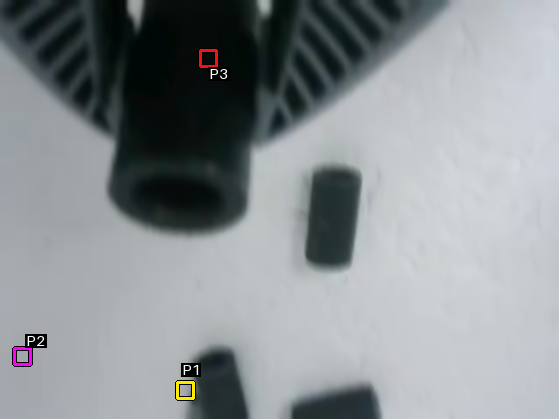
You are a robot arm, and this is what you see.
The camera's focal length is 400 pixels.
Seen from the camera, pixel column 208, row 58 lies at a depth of 7.7 cm.
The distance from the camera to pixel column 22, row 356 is 24.3 cm.
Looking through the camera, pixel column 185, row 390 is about 23.2 cm away.
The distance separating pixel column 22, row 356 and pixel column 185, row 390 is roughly 10.4 cm.
